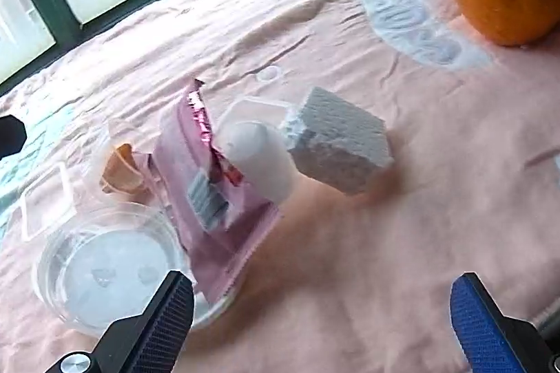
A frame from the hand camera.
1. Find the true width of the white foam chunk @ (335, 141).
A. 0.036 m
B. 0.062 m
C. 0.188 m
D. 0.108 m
B. 0.062 m
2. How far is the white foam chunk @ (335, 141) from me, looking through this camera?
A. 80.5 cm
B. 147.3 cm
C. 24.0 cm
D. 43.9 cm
C. 24.0 cm
